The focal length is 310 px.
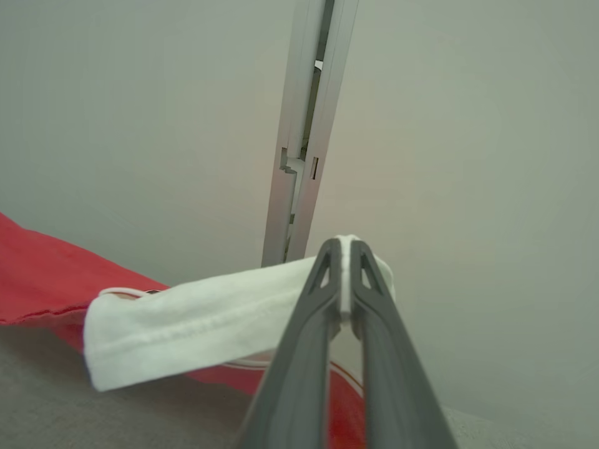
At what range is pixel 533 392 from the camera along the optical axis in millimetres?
512

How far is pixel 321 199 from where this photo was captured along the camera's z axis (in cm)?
50.6

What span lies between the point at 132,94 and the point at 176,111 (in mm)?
86

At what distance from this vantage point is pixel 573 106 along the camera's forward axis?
1.187 feet

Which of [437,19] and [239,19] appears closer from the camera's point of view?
[437,19]

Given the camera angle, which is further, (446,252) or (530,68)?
(446,252)

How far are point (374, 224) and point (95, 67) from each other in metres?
0.537

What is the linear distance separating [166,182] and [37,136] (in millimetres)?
287

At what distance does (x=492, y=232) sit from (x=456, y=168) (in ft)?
0.385

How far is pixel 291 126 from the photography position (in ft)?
1.585

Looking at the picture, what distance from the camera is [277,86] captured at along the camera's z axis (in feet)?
1.539

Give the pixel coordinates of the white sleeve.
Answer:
[198, 323]

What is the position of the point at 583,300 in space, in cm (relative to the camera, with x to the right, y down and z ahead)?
(44.9, 12.1, 43.6)

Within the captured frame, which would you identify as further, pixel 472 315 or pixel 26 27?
pixel 26 27

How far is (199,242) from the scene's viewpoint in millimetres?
603

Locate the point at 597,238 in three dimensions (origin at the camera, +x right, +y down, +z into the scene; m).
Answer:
(0.439, 0.021, 0.402)

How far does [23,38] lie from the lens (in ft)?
1.865

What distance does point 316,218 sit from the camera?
519mm
